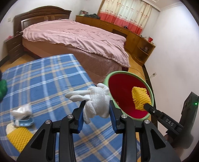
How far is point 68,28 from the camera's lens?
1.150 m

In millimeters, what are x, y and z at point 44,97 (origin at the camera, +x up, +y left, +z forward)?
(-50, 165, 186)

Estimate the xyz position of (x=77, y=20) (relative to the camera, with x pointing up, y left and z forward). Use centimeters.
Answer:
(258.8, 92.9, 244.8)

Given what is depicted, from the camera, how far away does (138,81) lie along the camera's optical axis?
0.362 m

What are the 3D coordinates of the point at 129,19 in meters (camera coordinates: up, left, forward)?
(2.420, -1.179, 2.155)

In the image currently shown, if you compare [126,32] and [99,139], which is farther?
[126,32]

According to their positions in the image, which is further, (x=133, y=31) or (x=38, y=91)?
(x=133, y=31)

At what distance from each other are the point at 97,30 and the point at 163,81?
5.719 ft

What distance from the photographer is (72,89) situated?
0.789 ft

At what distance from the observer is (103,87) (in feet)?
0.414

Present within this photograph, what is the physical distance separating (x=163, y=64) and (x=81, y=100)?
173.2 centimetres

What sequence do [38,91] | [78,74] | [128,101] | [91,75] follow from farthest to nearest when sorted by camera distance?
1. [91,75]
2. [128,101]
3. [78,74]
4. [38,91]

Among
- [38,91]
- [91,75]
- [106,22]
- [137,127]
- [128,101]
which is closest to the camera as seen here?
[137,127]

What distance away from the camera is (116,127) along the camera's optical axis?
0.063 metres

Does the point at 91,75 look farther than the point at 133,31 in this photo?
No

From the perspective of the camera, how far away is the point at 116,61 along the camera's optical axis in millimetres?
678

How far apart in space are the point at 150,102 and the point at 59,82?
0.298m

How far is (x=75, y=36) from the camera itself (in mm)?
740

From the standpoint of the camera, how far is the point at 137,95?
7.92 inches

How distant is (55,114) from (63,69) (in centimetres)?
18.8

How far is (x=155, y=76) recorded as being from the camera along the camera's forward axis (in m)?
1.303

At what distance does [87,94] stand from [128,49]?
292.6 cm

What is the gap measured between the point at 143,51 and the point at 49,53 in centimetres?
237.8
